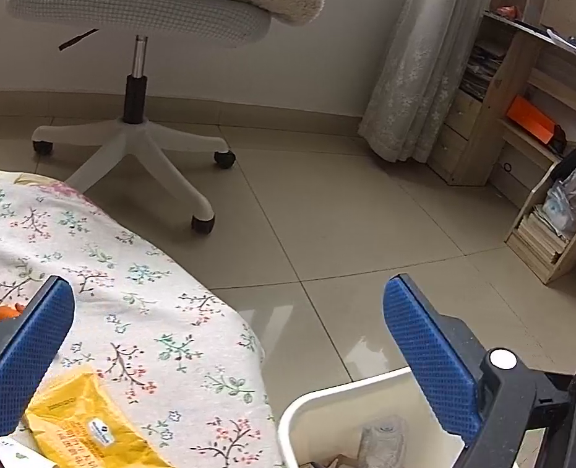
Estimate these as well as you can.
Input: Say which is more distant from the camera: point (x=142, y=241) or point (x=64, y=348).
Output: point (x=142, y=241)
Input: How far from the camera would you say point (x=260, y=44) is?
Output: 120.5 centimeters
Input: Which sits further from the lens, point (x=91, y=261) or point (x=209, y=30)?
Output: point (x=209, y=30)
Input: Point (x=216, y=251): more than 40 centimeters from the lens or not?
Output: yes
